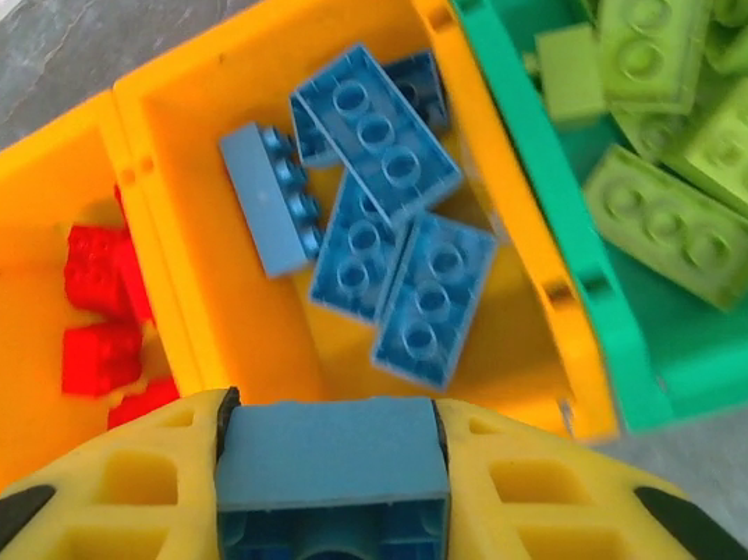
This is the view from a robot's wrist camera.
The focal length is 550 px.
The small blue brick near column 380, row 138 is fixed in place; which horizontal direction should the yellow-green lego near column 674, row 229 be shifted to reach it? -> left
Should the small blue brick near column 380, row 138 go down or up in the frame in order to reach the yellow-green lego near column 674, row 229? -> down
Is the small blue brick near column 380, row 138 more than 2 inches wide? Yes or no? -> no
